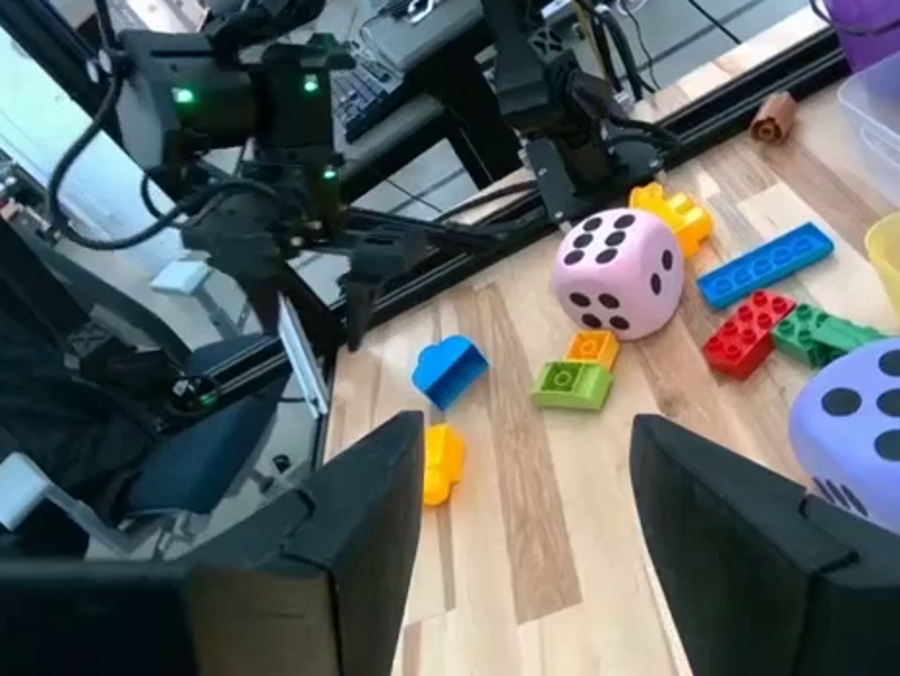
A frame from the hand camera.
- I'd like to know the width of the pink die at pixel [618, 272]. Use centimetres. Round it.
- roughly 10 cm
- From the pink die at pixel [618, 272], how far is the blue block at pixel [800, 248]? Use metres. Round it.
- roughly 0.14 m
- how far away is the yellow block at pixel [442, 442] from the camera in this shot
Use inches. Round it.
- roughly 20 in
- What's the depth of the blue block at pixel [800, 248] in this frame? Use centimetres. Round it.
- roughly 47 cm
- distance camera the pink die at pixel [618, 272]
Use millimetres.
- roughly 465 mm
